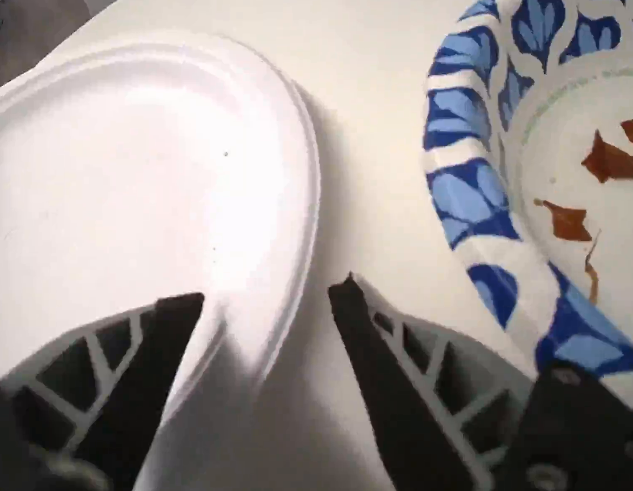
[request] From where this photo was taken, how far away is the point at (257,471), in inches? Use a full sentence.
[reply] The point at (257,471) lies at roughly 4.3 in from the camera.
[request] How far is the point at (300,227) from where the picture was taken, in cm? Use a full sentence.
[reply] The point at (300,227) appears at a camera distance of 12.5 cm.
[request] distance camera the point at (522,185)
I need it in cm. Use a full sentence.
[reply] The camera is separated from the point at (522,185) by 13.8 cm.
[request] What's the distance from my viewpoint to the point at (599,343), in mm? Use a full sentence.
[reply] The point at (599,343) is at a depth of 71 mm.
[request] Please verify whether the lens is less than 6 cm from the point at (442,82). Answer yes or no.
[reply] No.
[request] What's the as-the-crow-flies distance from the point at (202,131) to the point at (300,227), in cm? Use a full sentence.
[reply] distance from the point at (202,131) to the point at (300,227) is roughly 8.8 cm
